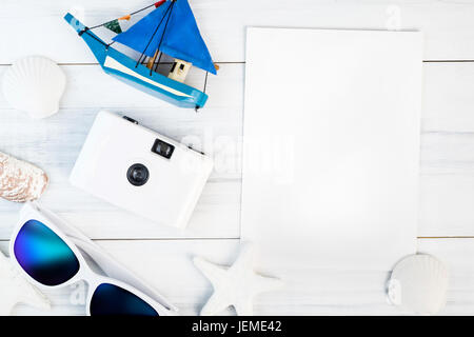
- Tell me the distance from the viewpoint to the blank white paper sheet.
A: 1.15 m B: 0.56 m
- B
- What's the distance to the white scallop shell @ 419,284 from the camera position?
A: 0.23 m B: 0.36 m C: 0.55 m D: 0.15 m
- C
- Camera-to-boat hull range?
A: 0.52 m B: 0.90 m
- A
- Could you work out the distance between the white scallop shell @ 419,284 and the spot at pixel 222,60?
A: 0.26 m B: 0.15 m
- A
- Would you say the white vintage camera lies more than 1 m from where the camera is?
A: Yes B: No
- B
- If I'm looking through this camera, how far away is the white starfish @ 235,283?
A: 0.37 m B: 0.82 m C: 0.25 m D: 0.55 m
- D
